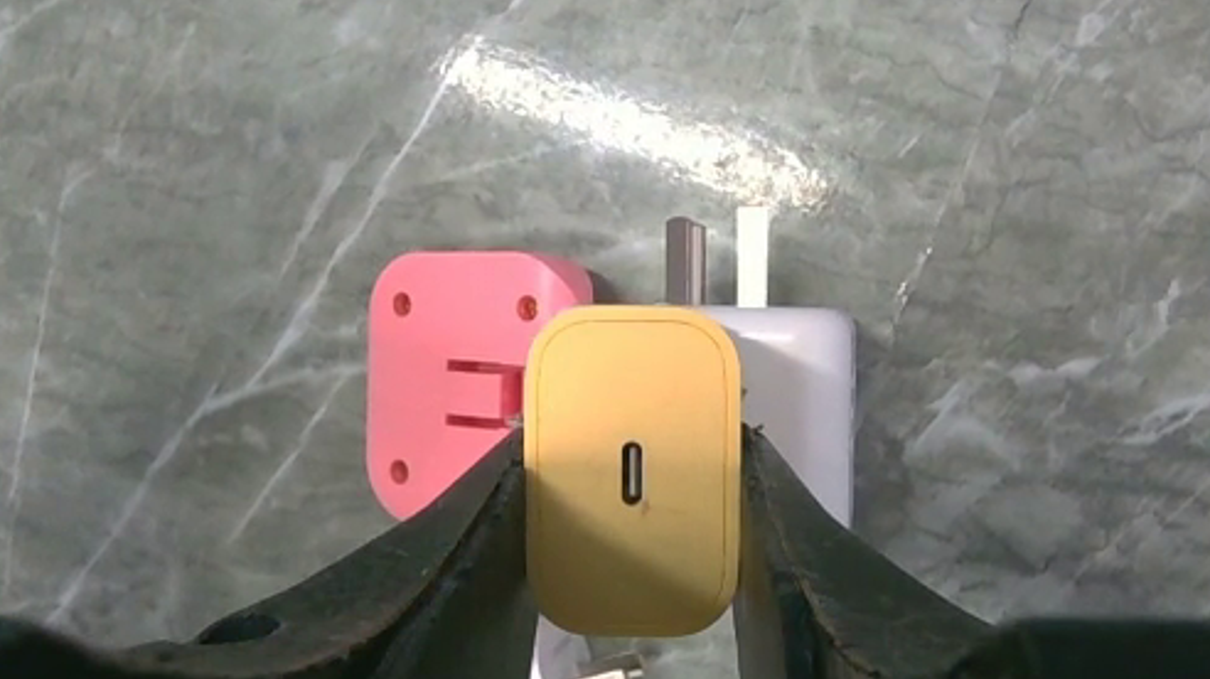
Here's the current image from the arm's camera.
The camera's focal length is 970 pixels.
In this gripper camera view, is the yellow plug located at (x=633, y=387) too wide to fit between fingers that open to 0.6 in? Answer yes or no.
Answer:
Yes.
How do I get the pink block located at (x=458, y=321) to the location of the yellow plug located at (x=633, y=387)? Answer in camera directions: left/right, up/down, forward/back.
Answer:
Right 1.7 in, down 0.4 in and back 3.7 in.
